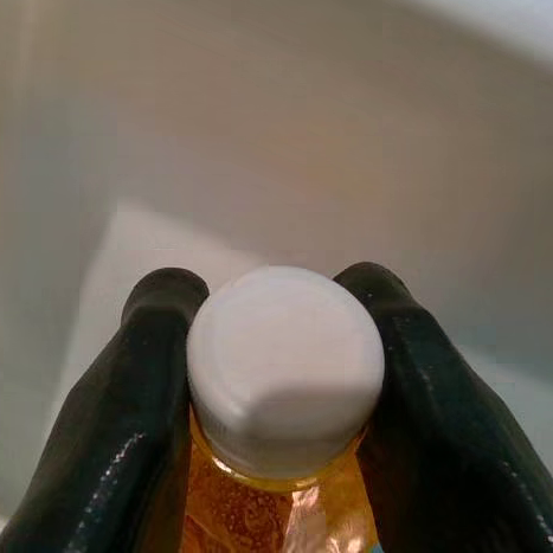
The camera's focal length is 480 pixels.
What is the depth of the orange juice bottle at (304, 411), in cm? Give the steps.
Physical size ≈ 2.4 cm
Endpoints: (194, 408), (370, 413)
Size in pixels = √((370 - 194)² + (413 - 408)²) = 176 px
Depth = focal length · physical size / size in pixels = 480 · 2.4 / 176 = 6.5 cm
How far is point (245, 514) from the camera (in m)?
0.087
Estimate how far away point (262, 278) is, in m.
0.074
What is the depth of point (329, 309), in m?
0.070
